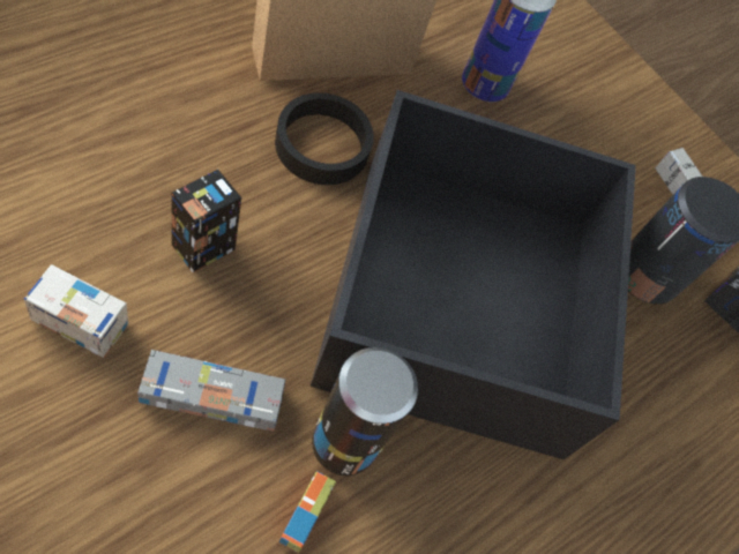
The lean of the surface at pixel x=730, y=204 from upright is 90°.
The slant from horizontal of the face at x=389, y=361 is 1°.
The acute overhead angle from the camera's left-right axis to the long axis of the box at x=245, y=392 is 9°.
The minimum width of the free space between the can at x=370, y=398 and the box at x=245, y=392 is 3 centimetres.
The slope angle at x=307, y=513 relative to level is 0°.
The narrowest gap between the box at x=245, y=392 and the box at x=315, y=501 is 5 centimetres.
